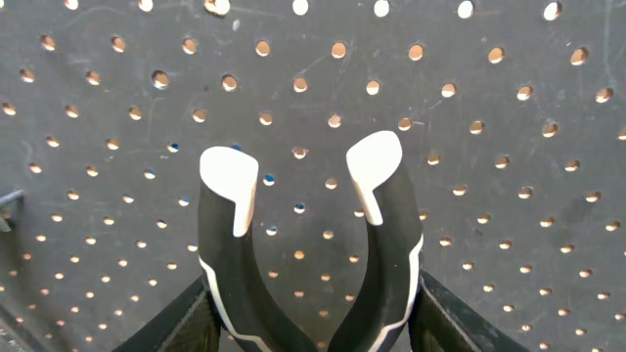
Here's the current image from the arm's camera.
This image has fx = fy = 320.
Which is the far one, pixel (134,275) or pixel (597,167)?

Pixel (134,275) lies farther out.

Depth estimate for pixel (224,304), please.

Depth: 8.3 cm.

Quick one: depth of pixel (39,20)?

11.3 cm or so.

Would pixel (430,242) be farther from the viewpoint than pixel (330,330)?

No.

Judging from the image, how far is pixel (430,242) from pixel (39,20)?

Around 17.7 cm, point to point.

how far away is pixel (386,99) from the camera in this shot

Depth: 11.7 cm.

